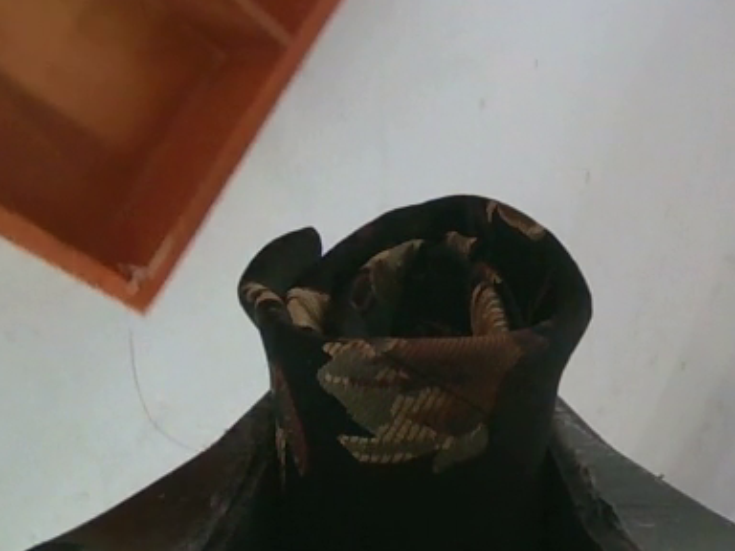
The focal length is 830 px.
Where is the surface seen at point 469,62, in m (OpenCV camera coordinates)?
(0.043, -0.089, 0.343)

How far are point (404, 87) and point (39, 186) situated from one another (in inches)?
5.61

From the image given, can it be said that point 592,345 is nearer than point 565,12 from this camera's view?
No

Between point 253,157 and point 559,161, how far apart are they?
156 millimetres

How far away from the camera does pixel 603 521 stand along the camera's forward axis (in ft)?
0.265

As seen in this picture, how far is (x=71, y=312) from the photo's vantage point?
0.271m

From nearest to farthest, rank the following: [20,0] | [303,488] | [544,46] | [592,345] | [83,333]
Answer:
[303,488] → [20,0] → [83,333] → [544,46] → [592,345]

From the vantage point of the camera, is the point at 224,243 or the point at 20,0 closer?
the point at 20,0

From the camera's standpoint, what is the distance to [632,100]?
40.3 cm

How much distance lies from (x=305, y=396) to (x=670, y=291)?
0.386 meters

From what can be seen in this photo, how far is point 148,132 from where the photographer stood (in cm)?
27.1

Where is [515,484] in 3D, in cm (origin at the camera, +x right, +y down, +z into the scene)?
(2.0, 2.8, 10.7)

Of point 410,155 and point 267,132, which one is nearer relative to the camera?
point 267,132

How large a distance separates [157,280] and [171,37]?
8.6 centimetres

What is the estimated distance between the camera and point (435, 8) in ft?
1.079

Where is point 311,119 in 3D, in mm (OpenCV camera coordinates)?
(-20, -57, 307)

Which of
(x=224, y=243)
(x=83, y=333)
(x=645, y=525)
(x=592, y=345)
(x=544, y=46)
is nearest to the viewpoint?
(x=645, y=525)

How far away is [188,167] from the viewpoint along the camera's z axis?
0.814 ft

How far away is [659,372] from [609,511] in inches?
15.69

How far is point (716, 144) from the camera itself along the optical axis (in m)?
0.449

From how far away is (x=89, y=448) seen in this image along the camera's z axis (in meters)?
0.281

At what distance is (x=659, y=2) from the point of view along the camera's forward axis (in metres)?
0.402

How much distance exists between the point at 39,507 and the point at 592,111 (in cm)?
28.8
